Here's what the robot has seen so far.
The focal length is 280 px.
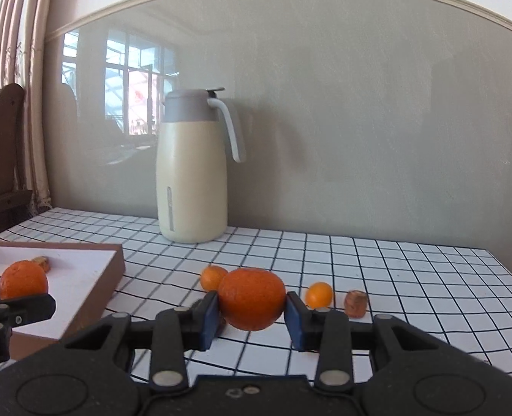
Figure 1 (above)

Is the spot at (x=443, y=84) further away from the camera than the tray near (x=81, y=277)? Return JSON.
{"result": true}
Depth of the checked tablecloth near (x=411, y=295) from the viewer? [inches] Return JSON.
{"result_in": 13.5}
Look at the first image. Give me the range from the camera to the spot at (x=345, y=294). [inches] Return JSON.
{"result_in": 14.0}
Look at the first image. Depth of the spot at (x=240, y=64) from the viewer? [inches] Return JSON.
{"result_in": 20.8}
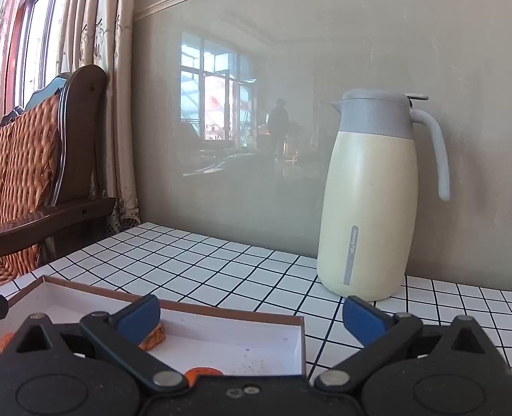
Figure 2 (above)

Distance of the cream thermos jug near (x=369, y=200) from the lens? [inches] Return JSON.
{"result_in": 12.5}
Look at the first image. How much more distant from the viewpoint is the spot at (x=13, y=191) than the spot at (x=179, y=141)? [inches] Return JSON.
{"result_in": 6.2}
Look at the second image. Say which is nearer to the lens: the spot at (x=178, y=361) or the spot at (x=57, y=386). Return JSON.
{"result": "spot at (x=57, y=386)"}
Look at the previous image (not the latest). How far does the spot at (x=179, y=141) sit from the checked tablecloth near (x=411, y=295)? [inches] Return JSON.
{"result_in": 17.1}
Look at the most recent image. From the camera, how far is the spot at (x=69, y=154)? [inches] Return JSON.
{"result_in": 21.2}
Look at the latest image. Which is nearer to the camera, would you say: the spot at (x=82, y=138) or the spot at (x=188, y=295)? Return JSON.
{"result": "spot at (x=188, y=295)"}
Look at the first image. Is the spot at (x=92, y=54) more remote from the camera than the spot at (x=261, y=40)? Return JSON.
{"result": true}
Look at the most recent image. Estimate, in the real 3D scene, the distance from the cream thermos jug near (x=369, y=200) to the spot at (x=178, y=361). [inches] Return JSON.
{"result_in": 10.8}
